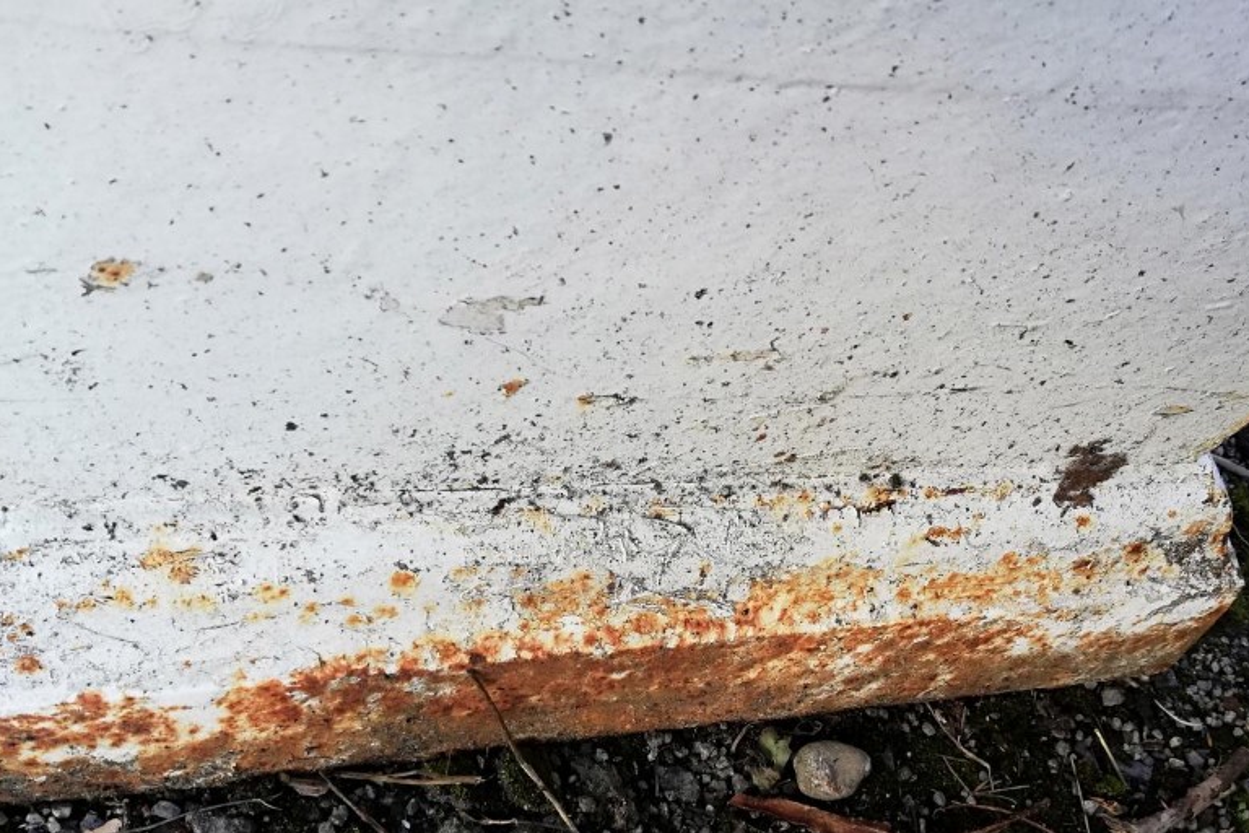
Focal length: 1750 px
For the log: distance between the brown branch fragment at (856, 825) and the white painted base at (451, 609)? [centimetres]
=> Around 11 cm.
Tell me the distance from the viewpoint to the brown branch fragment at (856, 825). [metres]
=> Roughly 0.39 m.
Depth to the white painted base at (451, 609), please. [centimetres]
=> Looks like 34 cm.
